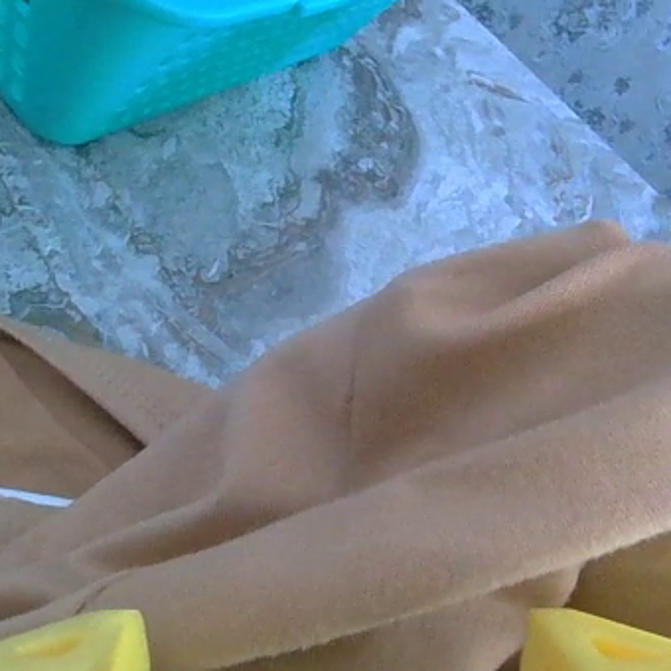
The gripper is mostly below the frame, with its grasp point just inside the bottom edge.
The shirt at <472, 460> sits 2.9 cm from the gripper's fingertips.
